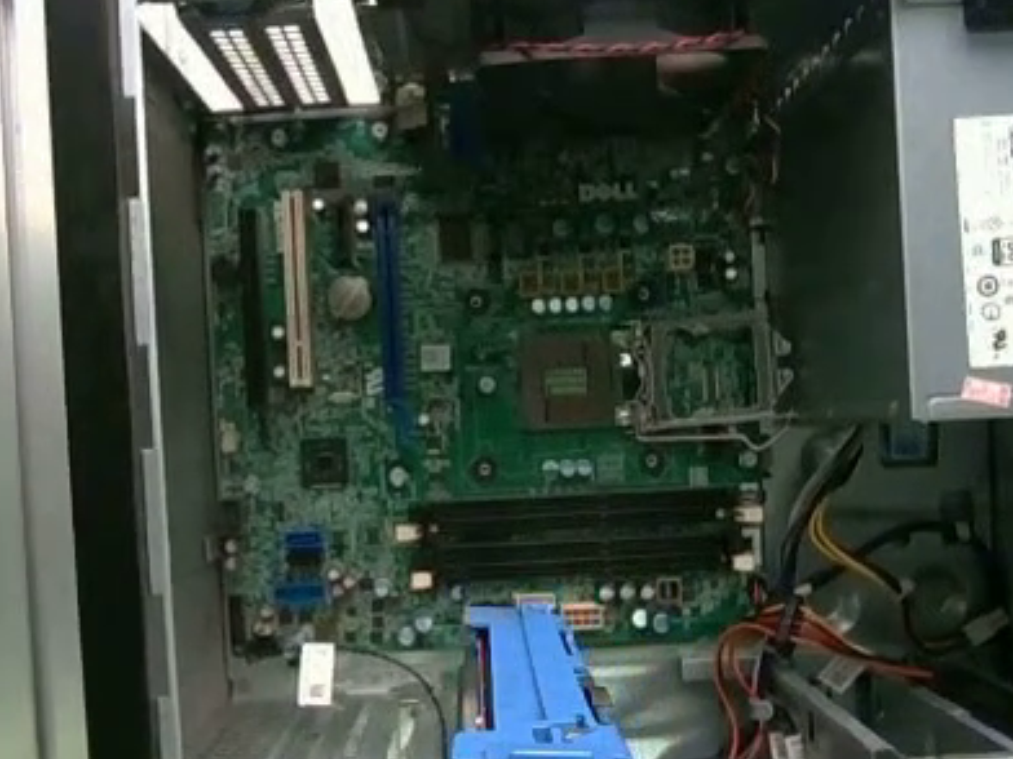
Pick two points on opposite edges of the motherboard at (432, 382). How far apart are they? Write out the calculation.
Physical size ≈ 25.1 cm
Endpoints: (216, 388), (785, 374)
Apparent size = sqrt((785 - 216)^2 + (388 - 374)^2) = 569 px
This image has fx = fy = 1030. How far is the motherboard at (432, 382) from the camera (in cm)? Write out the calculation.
Depth = focal length * physical size / apparent size = 1030 * 25.1 / 569 = 45.4 cm
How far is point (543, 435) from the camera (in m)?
0.46
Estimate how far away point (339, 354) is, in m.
0.46
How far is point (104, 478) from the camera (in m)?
0.31
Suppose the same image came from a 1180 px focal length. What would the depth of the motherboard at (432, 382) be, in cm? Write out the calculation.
Depth = focal length * physical size / apparent size = 1180 * 25.1 / 569 = 52.1 cm
